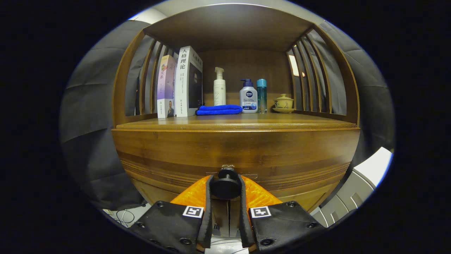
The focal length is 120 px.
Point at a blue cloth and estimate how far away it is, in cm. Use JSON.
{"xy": [224, 107], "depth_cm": 33.4}
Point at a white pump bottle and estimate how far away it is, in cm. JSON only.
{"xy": [220, 82], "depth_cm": 36.3}
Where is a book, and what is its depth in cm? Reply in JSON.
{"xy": [188, 71], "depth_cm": 28.0}
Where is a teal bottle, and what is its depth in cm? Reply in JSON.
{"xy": [262, 81], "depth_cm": 35.5}
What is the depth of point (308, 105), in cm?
33.2
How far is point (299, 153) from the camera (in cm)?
13.8
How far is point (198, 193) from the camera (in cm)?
9.5
